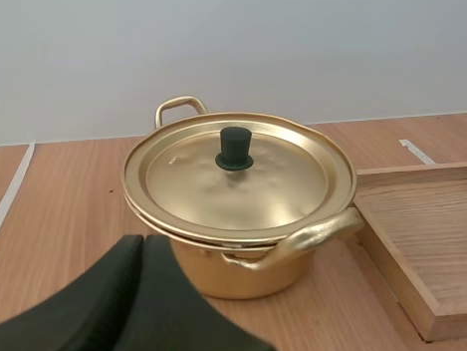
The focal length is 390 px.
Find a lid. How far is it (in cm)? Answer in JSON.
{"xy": [225, 177], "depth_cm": 27.0}
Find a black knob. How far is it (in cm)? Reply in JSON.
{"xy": [234, 158], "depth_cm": 27.6}
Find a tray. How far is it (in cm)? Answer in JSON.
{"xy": [429, 235], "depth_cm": 30.9}
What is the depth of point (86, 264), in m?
0.308
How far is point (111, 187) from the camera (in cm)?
40.0
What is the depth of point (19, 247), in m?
0.328
